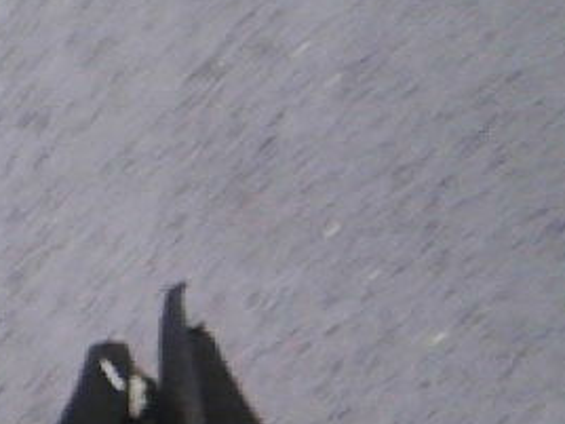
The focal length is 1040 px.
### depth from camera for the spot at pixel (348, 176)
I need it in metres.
0.332 metres

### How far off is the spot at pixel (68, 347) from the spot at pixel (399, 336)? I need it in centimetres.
9.2 centimetres

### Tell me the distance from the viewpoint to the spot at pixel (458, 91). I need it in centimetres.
35.8 centimetres

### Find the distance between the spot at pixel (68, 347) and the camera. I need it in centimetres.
28.5 centimetres

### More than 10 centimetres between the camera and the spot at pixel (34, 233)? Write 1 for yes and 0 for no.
1

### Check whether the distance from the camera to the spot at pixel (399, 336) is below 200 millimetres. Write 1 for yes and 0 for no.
0

